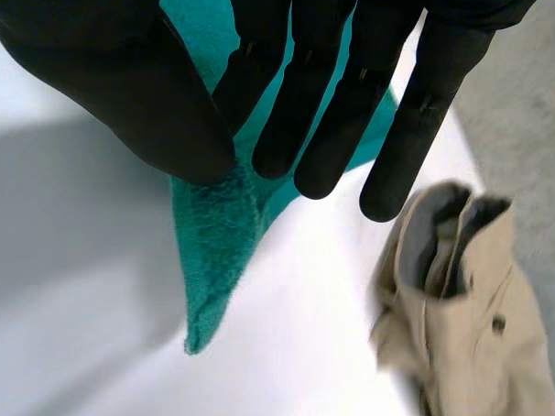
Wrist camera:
> Is pixel (384, 279) nearer the camera than pixel (83, 344), or is it the reverse? Return JSON.
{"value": "pixel (83, 344)"}
> Is pixel (550, 226) nearer the camera than pixel (331, 345), or is it the reverse? Return JSON.
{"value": "pixel (331, 345)"}
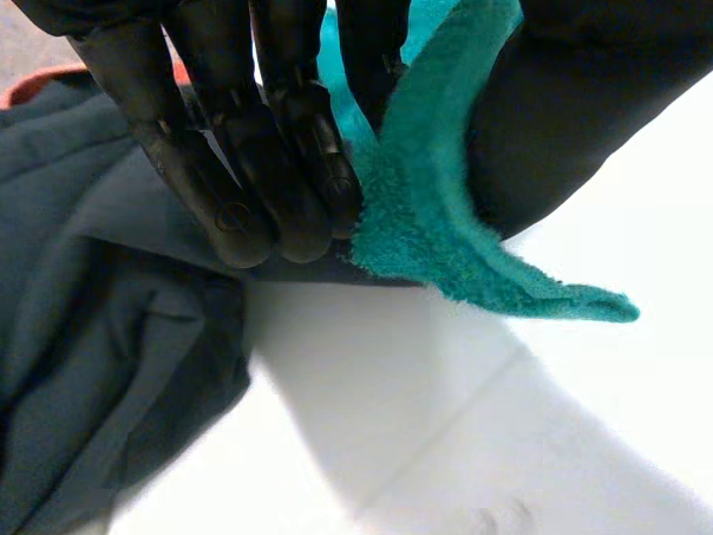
> Is pixel (566, 502) nearer the camera than pixel (171, 370), or is it the reverse? Return JSON.
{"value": "pixel (566, 502)"}
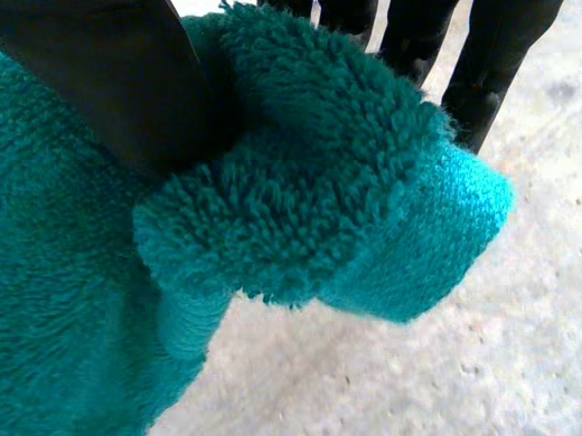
> Is pixel (553, 63) nearer the camera than pixel (560, 309), or is it the reverse? Return JSON.
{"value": "pixel (560, 309)"}
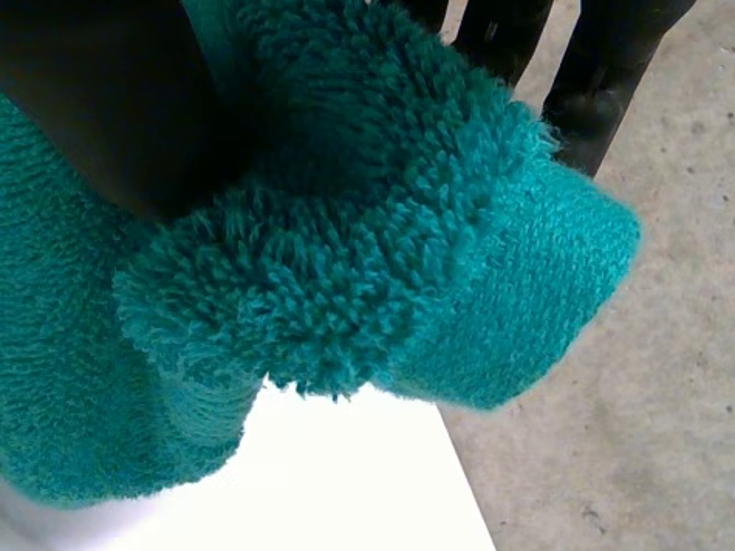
> Is pixel (378, 525) nearer the camera than pixel (319, 523), or is it the reverse? Return JSON.
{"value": "pixel (319, 523)"}
